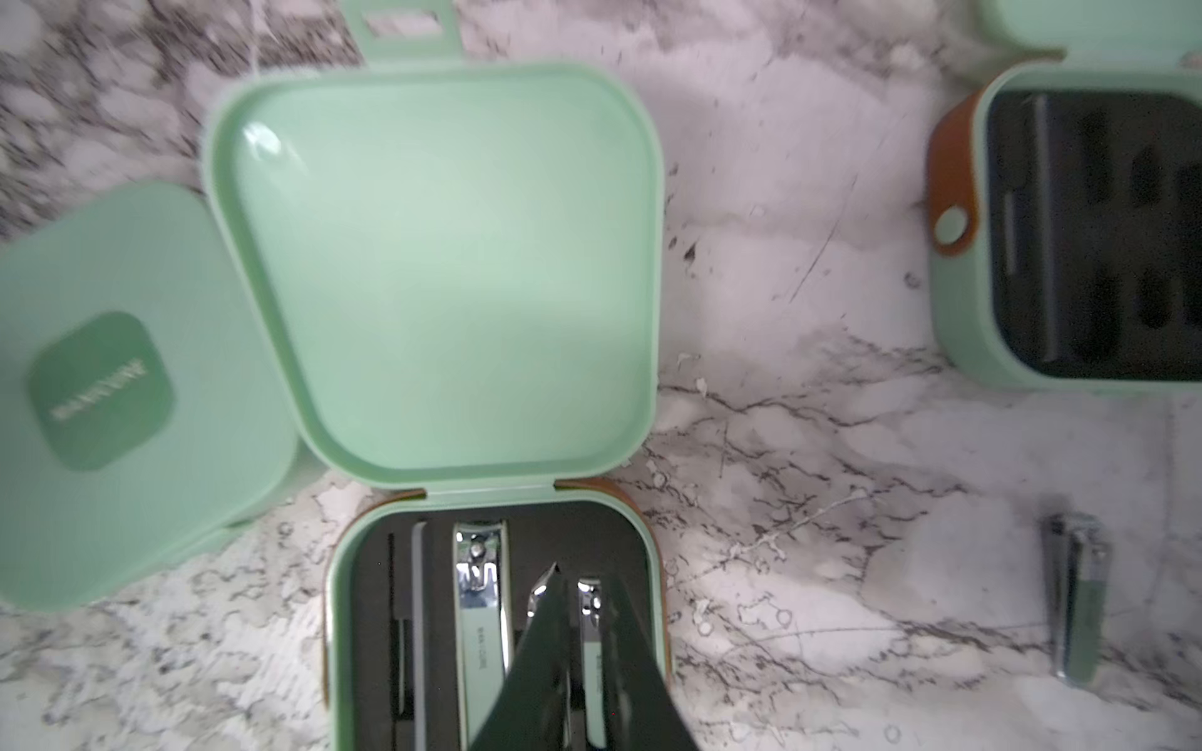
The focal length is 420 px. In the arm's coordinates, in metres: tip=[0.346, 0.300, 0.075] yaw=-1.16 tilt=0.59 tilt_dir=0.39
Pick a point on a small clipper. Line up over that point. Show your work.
Small clipper: at (1074, 536)
Going straight down, the gripper lands at: (587, 544)
Error right in the picture: about 0.173 m
Error up in the picture: about 0.002 m
Picture right, in the arm's axes = (cos(yaw), sin(yaw)) = (cos(-1.16), sin(-1.16)) = (0.399, -0.917)
Picture up, in the arm's axes = (-sin(yaw), cos(yaw)) = (0.917, 0.399)
Move = error right * picture right + error up * picture up = 0.173 * (0.399, -0.917) + 0.002 * (0.917, 0.399) = (0.071, -0.158) m
Target = tip + move = (0.346, 0.300) + (0.071, -0.158) = (0.417, 0.142) m
Length of the move = sqrt(0.071^2 + (-0.158)^2) = 0.173 m
Lined up before the move (within 0.02 m)? 0.173 >= 0.02, so no
